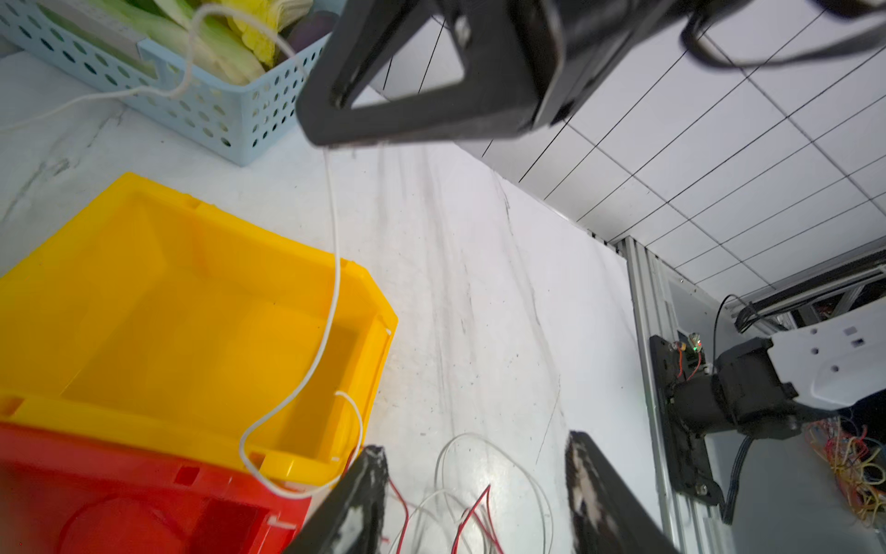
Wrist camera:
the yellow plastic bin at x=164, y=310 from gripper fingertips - 229 mm.
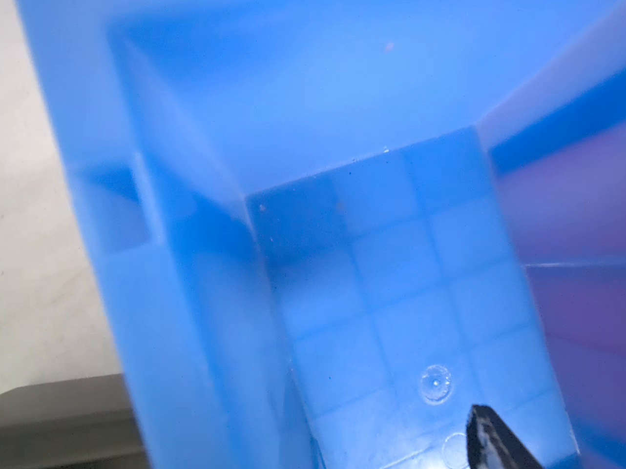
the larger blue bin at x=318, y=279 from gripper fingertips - 68 mm.
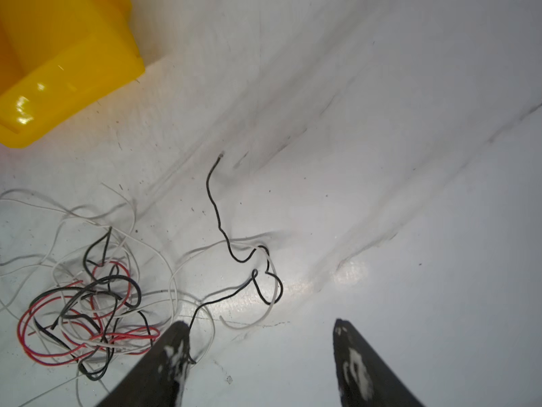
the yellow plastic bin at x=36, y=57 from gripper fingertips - 266 mm.
